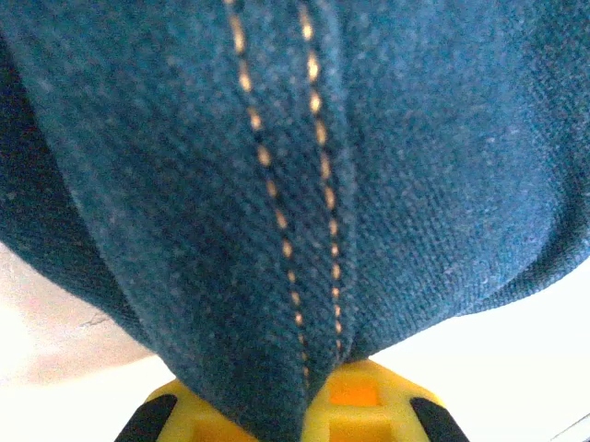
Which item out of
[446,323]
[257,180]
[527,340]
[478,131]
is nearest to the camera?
[257,180]

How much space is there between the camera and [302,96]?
0.162 ft

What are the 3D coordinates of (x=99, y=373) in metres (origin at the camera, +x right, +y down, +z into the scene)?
(-0.047, 0.037, 0.089)

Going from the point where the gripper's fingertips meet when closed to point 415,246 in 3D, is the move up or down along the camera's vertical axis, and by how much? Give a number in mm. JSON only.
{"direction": "up", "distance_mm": 30}

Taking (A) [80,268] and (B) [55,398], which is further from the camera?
(B) [55,398]

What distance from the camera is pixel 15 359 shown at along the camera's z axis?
3.14 inches

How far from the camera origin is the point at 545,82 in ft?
0.26

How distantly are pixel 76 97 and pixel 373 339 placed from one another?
0.07 metres

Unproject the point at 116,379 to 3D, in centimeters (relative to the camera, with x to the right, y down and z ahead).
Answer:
(-4.4, 4.0, 9.2)

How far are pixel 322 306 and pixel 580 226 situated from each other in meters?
0.08

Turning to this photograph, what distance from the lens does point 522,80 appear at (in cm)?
7.7

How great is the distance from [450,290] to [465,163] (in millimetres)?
28

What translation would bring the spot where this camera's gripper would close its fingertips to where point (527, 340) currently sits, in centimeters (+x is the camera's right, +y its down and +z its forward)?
(12.1, 2.5, 9.0)

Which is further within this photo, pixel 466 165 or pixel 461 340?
pixel 461 340

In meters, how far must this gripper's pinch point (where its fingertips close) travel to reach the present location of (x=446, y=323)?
0.08

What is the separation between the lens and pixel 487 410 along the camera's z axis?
0.19 meters

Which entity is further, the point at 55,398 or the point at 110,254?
the point at 55,398

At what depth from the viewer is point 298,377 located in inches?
2.45

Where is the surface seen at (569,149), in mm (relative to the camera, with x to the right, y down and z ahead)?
(68, -18, 87)

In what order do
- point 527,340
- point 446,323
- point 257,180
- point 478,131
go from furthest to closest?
point 527,340 → point 446,323 → point 478,131 → point 257,180

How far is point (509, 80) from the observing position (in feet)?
0.25

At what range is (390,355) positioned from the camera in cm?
13.7

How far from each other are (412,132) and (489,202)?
30 mm

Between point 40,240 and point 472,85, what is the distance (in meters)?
0.08

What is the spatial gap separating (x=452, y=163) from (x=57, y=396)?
104mm

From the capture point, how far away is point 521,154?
0.08 metres

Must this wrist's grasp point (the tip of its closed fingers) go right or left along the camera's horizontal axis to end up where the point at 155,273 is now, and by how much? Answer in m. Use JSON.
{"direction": "left", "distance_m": 0.021}
